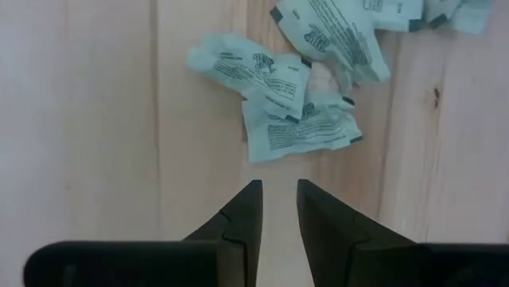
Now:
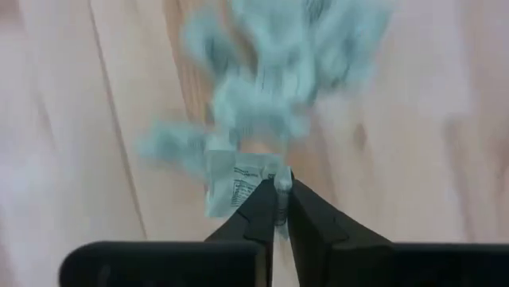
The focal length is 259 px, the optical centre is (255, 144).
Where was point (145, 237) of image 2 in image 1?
[154, 144]
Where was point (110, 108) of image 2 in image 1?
out of view
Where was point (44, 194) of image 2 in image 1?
[32, 57]
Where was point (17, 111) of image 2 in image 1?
out of view
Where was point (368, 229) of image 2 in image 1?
on the gripper
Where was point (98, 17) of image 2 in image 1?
out of view
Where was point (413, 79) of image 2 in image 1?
out of view
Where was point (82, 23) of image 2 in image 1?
out of view
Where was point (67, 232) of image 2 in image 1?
[56, 113]
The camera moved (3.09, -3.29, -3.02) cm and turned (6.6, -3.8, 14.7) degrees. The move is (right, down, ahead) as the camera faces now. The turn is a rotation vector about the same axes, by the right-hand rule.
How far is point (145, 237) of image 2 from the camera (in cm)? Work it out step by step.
In image 1: (154, 144)
Lens distortion: small
Without the rotation = (154, 144) rotated by (-6.6, 3.8, -14.7) degrees = (179, 197)
Disparity in y = 197 - 237 = -40 px
Pixels from centre = 197 - 144 = 53 px
Depth = (focal length × move down - pixels from centre × move ahead) / disparity = (259 × (-3.29) - 53 × (-3.02)) / (-40) = (-852.11 - (-160.06)) / (-40) = -692.05 / (-40) = 17.3 cm
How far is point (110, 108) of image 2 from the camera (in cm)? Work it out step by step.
In image 1: out of view, so can't triangulate
Depth by eye ≈ 16.5 cm
